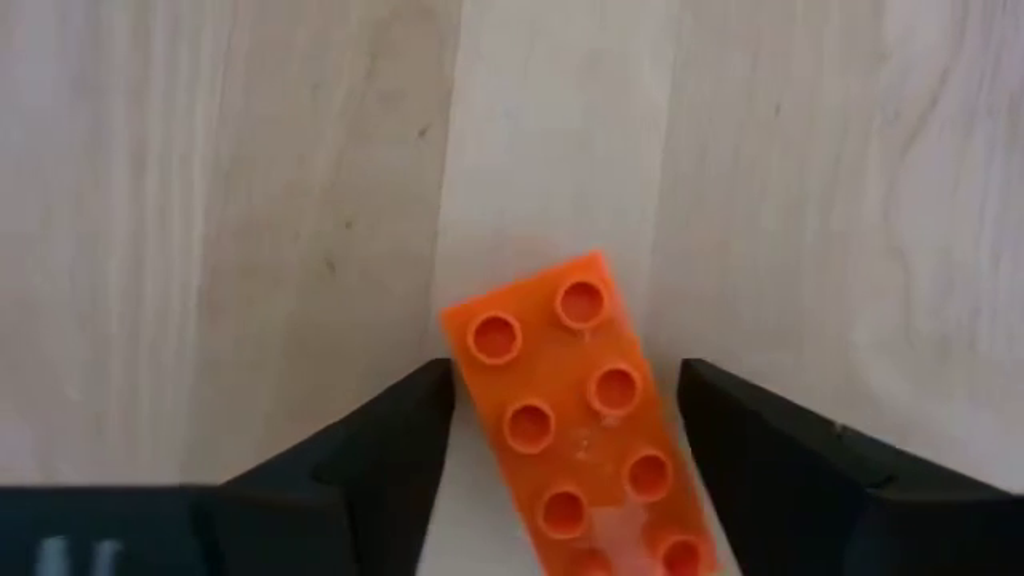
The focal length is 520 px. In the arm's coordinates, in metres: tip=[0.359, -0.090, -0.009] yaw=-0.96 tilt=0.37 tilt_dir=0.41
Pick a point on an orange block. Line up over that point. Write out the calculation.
Orange block: at (578, 412)
Spot straight below the gripper: (564, 377)
Gap right in the picture ≈ -0.001 m
Gap up in the picture ≈ -0.003 m
Picture right, in the arm's axes = (cos(yaw), sin(yaw)) = (cos(-0.96), sin(-0.96)) = (0.574, -0.819)
Picture up, in the arm's axes = (-sin(yaw), cos(yaw)) = (0.819, 0.574)
Move = gap right · picture right + gap up · picture up = -0.001 · (0.574, -0.819) + (-0.003) · (0.819, 0.574) = (-0.003, -0.001) m
Target = tip + move = (0.359, -0.090) + (-0.003, -0.001) = (0.356, -0.091) m
Length of the move = √((-0.003)² + (-0.001)²) = 0.003 m
Lined up before moving (within 0.02 m)? 0.003 < 0.02, so yes
